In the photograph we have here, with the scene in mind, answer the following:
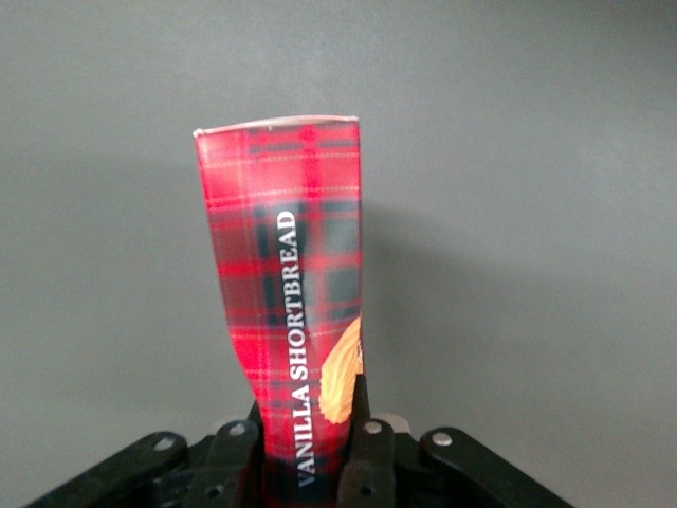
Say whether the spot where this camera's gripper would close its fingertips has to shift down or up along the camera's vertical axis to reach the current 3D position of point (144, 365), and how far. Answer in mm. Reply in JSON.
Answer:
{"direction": "down", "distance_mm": 49}

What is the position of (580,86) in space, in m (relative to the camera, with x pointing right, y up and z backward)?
(0.193, 0.140, -0.329)

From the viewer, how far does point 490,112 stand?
1.097ft

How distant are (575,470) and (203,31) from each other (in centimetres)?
53.0

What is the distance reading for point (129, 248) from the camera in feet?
1.196

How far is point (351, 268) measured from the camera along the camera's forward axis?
0.096m

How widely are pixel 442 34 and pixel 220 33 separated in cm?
17.6

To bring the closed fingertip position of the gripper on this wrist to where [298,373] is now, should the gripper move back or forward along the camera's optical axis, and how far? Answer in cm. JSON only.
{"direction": "back", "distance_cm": 6.5}

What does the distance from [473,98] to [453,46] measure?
4.4cm

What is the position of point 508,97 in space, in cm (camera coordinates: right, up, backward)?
(13.6, 13.1, -33.2)

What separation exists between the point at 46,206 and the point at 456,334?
0.384 metres

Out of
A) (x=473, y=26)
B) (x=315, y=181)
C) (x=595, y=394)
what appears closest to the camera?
(x=315, y=181)

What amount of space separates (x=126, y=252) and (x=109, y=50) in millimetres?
166

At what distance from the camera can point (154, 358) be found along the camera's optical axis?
0.388 meters

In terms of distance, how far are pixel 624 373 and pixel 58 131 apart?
55.1 cm

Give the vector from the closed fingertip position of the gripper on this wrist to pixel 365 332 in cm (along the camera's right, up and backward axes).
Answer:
(3.4, -1.5, -21.6)

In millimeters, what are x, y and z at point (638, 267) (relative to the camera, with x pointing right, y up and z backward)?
(264, -7, -362)

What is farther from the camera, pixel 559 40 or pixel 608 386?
pixel 608 386

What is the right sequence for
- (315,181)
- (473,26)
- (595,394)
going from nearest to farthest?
1. (315,181)
2. (473,26)
3. (595,394)

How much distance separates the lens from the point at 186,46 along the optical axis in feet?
1.069

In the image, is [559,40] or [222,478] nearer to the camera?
[222,478]

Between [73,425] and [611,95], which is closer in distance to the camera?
[611,95]

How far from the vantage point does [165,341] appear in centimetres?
38.5

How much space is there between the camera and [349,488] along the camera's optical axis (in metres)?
0.085

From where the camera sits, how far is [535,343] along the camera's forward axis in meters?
0.380

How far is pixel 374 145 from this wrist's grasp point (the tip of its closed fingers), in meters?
0.235

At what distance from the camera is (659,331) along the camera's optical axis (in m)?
0.376
